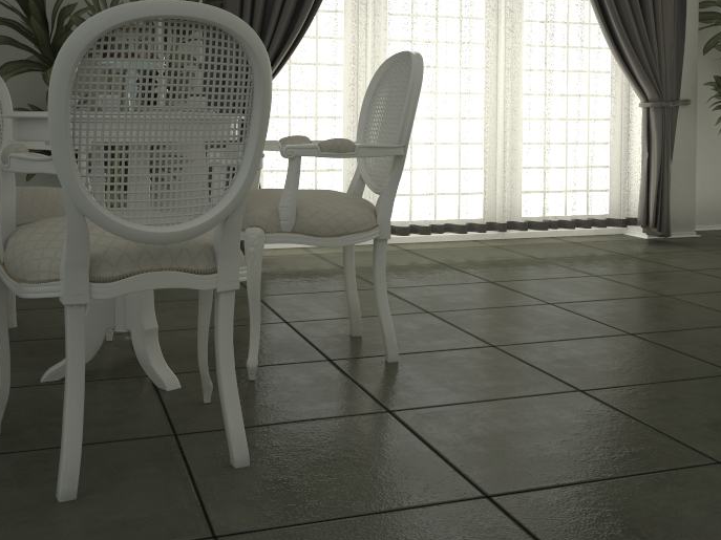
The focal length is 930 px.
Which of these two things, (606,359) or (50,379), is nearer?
(50,379)

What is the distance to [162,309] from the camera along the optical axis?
4.02m

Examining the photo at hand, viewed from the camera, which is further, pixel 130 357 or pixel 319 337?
pixel 319 337

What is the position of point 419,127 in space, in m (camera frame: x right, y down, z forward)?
(0.37, -0.89, 5.74)

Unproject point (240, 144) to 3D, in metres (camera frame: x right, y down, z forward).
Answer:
(-0.27, -0.29, 2.11)

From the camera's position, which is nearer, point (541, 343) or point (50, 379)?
point (50, 379)

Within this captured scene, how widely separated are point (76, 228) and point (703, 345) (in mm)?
2359

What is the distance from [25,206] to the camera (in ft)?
10.2

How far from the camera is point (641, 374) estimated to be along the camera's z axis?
302 centimetres

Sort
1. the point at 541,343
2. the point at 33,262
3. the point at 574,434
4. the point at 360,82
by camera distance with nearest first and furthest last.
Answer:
the point at 33,262 → the point at 574,434 → the point at 541,343 → the point at 360,82

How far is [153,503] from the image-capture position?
2049 millimetres

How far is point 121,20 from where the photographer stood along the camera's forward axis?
6.04 ft

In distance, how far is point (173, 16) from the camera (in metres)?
1.88

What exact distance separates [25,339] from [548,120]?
367 centimetres

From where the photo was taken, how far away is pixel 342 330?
11.9 feet

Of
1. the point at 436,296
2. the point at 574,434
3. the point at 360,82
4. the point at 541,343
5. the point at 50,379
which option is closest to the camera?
the point at 574,434

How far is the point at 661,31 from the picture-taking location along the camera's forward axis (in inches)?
233

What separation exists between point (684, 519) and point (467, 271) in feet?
10.2

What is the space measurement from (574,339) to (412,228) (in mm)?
2464

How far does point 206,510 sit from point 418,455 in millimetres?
552

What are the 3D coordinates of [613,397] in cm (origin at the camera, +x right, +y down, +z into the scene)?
(74, 37, 278)

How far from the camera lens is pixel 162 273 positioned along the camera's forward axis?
2108 mm

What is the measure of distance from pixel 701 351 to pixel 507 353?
27.3 inches
